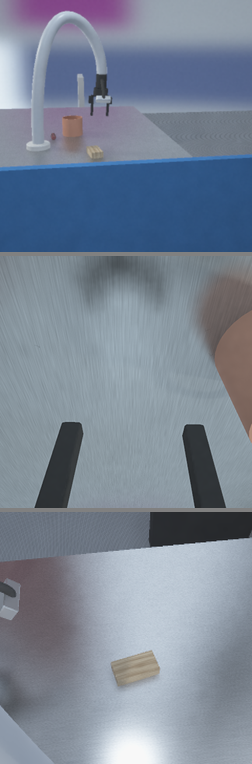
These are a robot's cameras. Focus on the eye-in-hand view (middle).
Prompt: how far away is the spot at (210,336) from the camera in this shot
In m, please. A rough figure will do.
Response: 0.20 m.

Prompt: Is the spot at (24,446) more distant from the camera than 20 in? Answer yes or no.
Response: No.

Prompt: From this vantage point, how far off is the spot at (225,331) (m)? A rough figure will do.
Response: 0.19 m.

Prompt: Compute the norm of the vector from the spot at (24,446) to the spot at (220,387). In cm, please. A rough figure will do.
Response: 25 cm.

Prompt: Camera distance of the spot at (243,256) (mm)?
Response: 154 mm.

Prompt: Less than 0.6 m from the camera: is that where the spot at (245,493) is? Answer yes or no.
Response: Yes.

